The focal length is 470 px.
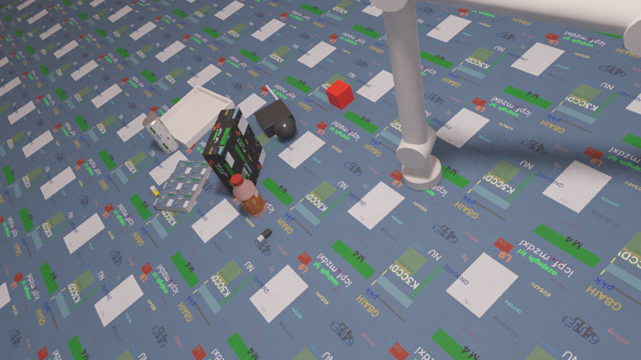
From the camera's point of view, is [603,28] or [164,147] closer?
[603,28]

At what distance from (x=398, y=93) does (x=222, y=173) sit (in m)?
0.522

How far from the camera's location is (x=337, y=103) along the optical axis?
1.391 metres

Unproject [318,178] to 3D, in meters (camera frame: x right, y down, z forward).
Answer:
(-0.005, -0.005, 1.257)

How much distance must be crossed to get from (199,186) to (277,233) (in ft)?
1.057

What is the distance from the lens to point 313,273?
3.534 feet

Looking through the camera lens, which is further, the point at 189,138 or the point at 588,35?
the point at 189,138

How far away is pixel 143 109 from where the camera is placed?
1729 mm

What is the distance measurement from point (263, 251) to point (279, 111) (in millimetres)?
467

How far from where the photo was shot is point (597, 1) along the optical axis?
675mm

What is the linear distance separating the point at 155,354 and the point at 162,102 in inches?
38.24

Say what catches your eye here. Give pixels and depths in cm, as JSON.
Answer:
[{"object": "bottle", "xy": [248, 196], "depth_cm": 117.0}, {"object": "box", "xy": [272, 116], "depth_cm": 141.4}, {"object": "tray", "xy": [194, 115], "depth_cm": 160.4}, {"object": "can", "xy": [160, 133], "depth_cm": 145.0}]

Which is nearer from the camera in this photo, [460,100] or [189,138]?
[460,100]

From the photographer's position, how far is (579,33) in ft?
4.283

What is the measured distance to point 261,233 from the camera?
1198 millimetres

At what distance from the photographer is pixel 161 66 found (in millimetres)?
1889

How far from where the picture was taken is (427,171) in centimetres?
110.9

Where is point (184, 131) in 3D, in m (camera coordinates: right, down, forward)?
(-0.458, -0.165, 1.566)
